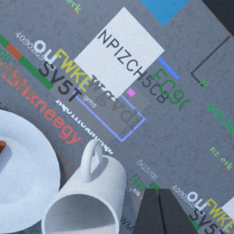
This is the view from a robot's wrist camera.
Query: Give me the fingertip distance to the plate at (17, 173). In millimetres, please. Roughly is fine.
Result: 257 millimeters
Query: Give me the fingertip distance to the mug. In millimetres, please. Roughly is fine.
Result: 194 millimeters
